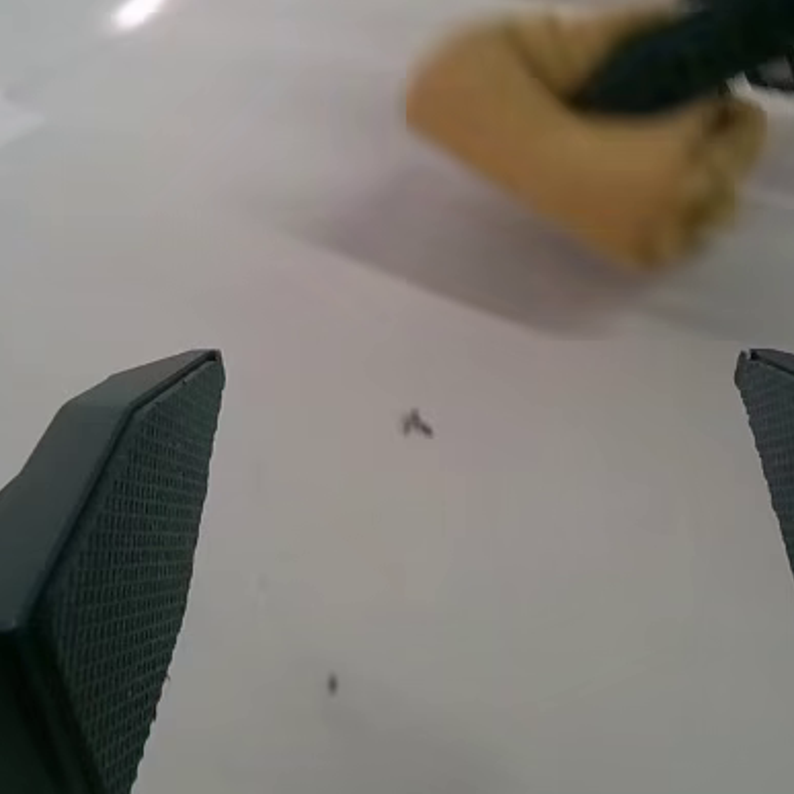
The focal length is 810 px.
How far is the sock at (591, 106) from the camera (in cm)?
23.5
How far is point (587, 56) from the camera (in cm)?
23.3
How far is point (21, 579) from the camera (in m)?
0.059
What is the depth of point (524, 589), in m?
0.156
